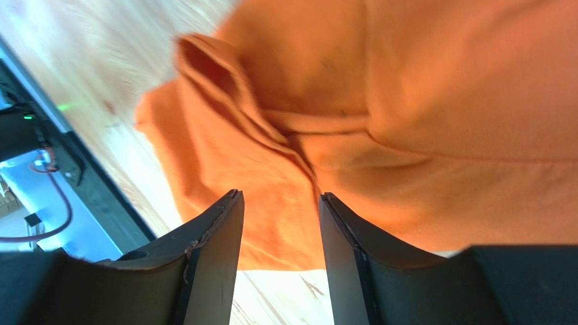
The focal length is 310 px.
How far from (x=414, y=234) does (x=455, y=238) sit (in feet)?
0.07

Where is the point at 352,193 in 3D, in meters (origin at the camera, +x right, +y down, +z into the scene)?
(0.036, 0.017, 0.175)

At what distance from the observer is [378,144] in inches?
6.11

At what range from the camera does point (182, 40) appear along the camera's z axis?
5.64 inches

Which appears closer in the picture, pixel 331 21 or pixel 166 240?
pixel 166 240

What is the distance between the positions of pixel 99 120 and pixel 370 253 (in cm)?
35.1

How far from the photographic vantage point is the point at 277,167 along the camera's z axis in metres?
0.18

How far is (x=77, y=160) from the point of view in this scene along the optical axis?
1.354 ft

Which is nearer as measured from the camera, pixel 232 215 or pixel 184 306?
pixel 184 306

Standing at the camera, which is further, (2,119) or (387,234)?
(2,119)

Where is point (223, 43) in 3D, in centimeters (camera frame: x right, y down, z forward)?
(-3.2, -5.8, 14.8)

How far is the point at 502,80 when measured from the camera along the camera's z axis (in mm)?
119

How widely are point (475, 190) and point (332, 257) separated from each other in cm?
8.2

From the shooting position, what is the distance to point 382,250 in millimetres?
77

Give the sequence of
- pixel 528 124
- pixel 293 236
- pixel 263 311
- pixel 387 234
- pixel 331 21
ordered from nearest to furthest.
pixel 387 234 < pixel 528 124 < pixel 331 21 < pixel 293 236 < pixel 263 311

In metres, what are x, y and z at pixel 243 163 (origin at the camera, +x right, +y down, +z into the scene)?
(-0.027, 0.001, 0.185)

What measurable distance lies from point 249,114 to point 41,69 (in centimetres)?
35.2

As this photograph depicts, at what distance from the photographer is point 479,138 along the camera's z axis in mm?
133

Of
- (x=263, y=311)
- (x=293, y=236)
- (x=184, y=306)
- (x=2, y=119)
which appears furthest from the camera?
(x=2, y=119)

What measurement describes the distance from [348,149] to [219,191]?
97 millimetres

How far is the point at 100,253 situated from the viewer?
57.1 centimetres

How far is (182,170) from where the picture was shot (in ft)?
0.69

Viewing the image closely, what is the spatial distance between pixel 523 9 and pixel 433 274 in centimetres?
11.2
